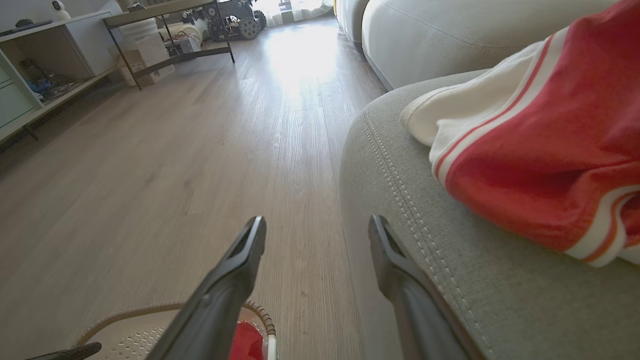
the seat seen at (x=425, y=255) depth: 0.17 m
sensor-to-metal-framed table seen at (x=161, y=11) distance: 1.63 m
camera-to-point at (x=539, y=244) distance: 0.14 m
